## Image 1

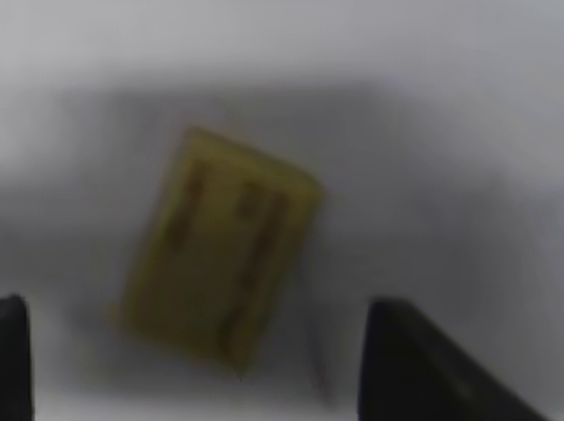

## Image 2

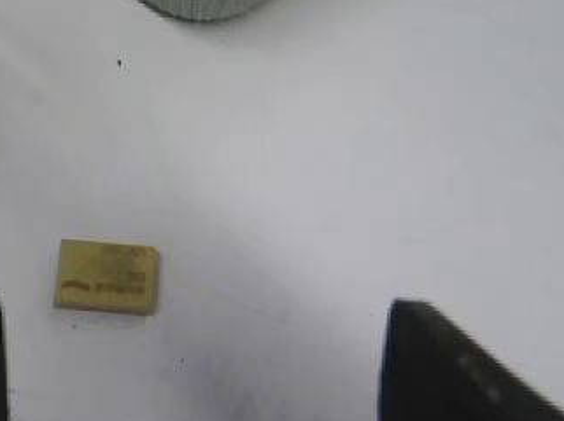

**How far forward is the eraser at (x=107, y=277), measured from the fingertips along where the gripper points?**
approximately 14.8 cm

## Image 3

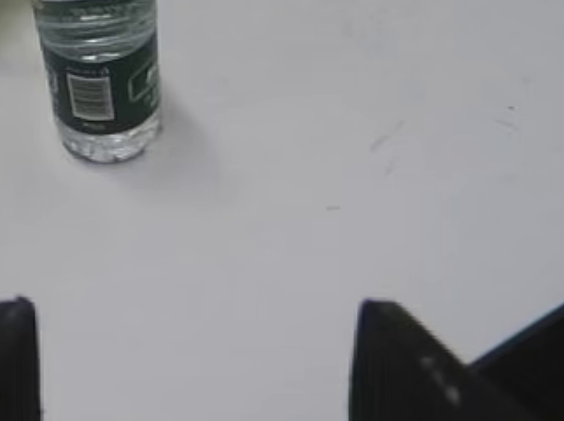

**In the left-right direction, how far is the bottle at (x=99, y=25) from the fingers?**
left: 3.9 cm

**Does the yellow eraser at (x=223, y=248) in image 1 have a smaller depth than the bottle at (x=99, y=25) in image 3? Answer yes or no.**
yes

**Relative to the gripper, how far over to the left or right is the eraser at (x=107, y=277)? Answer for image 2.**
left: 2.6 cm

